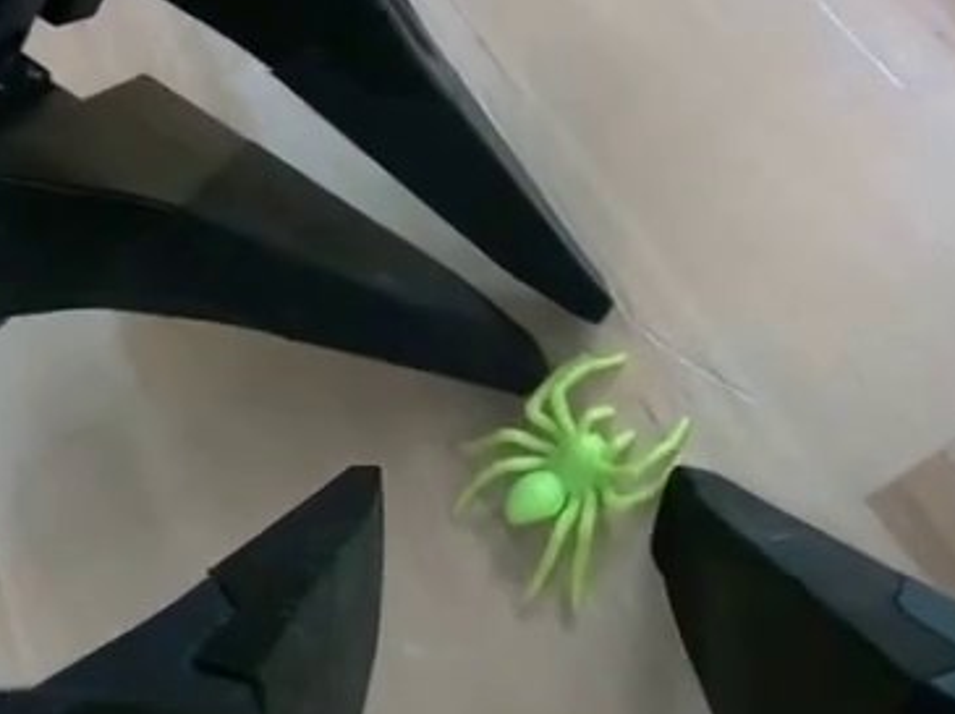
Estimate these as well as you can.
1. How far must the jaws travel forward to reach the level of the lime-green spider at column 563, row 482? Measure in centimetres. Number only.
0.5
